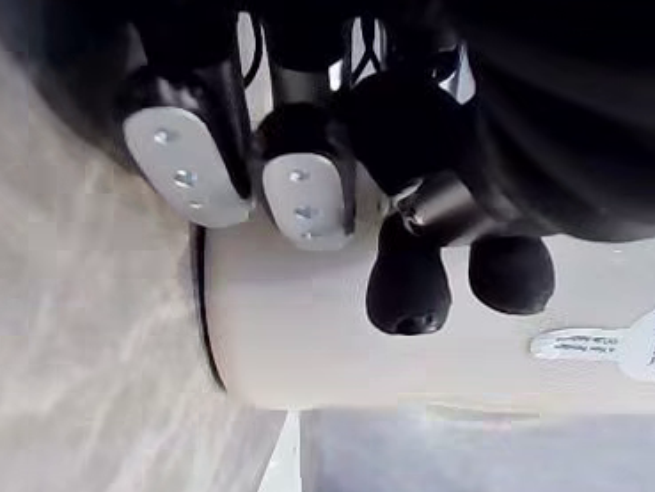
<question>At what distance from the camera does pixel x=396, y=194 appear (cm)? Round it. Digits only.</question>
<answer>9</answer>
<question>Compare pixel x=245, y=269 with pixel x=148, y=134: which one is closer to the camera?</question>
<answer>pixel x=148, y=134</answer>
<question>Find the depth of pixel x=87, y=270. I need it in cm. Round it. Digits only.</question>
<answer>8</answer>
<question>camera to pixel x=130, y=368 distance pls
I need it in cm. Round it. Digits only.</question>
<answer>9</answer>
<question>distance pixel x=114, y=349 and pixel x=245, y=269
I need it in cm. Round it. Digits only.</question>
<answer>4</answer>
